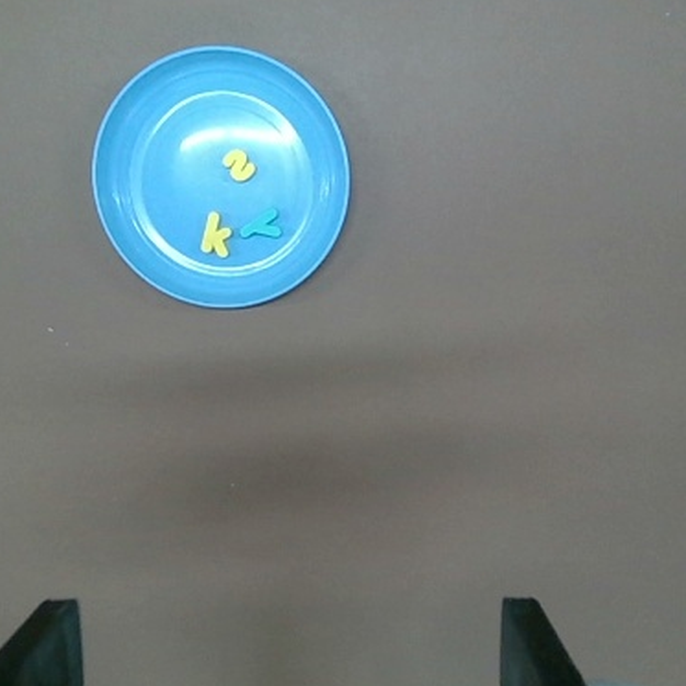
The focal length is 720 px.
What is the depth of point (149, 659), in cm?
65.1
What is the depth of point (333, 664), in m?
0.660
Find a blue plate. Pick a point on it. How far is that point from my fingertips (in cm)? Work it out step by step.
Where the fingertips would meet: at (293, 614), depth ≈ 16.4 cm
Blue plate: at (219, 162), depth ≈ 56.3 cm
Forward = object depth - fingertip depth = 56.3 - 16.4 = 39.9 cm
Right of the fingertips ≈ -8.4 cm
Down from the fingertips ≈ -20.6 cm
Distance = sqrt(forward^2 + right^2 + down^2) = sqrt(39.9^2 + (-8.4)^2 + (-20.6)^2) = 45.7 cm
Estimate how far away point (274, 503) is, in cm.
62.6
